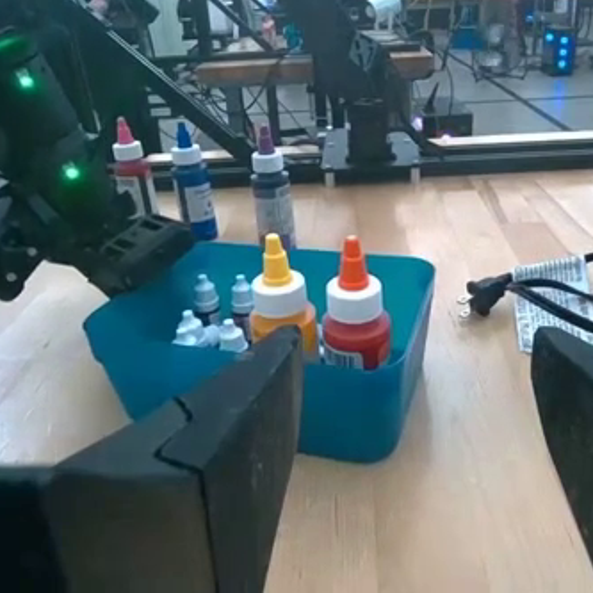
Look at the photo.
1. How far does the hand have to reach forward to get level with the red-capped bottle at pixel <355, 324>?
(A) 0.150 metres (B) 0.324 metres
(A)
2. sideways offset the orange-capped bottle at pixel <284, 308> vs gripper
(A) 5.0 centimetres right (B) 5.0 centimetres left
(B)
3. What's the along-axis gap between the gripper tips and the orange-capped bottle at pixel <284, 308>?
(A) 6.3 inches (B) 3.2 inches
(A)
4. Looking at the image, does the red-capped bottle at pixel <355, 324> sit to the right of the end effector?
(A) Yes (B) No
(B)
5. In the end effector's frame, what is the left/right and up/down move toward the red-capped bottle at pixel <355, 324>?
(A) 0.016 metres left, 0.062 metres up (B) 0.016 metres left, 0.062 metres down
(B)
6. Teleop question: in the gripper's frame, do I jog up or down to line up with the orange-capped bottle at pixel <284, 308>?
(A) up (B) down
(B)
